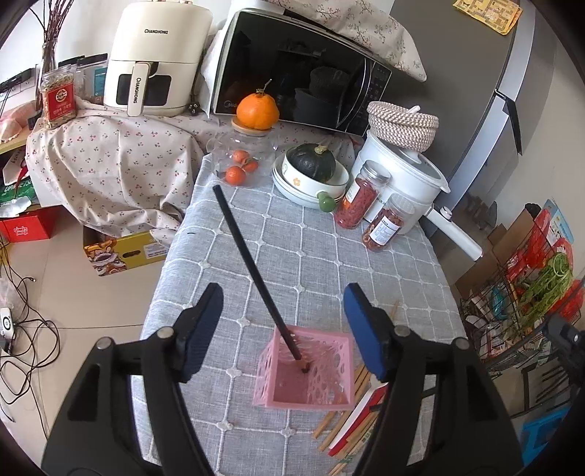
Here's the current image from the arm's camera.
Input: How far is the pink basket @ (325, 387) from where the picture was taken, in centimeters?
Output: 18.4
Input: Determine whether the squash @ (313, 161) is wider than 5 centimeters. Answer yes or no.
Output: Yes
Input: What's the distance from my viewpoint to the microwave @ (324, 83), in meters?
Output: 0.454
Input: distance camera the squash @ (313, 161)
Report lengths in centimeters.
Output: 43.3
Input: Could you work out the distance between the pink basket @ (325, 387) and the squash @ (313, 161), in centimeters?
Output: 38.7
